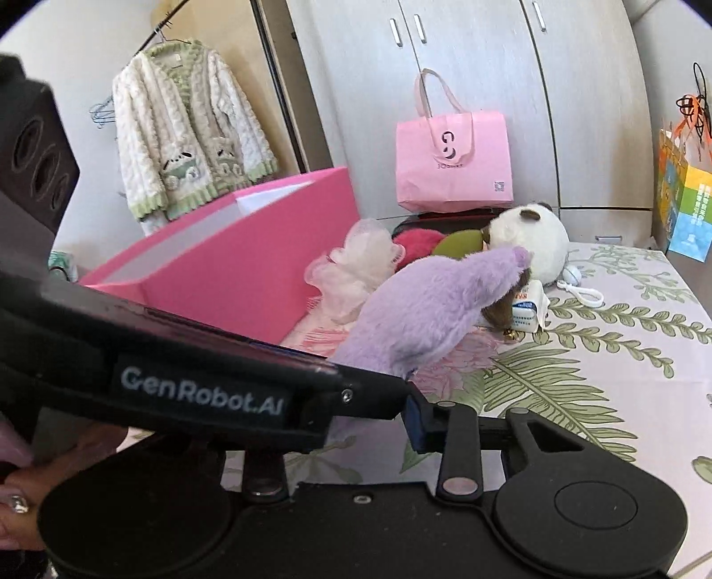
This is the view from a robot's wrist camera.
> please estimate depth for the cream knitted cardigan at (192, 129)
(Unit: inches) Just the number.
34.1
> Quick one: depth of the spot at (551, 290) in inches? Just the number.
10.0
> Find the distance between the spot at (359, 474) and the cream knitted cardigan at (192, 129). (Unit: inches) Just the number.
44.8
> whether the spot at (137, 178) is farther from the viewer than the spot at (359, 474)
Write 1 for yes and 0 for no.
1
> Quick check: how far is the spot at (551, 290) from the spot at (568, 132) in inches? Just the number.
31.2
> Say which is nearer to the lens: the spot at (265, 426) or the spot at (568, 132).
spot at (265, 426)
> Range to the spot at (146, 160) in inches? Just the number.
29.9
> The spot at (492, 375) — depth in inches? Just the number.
7.6
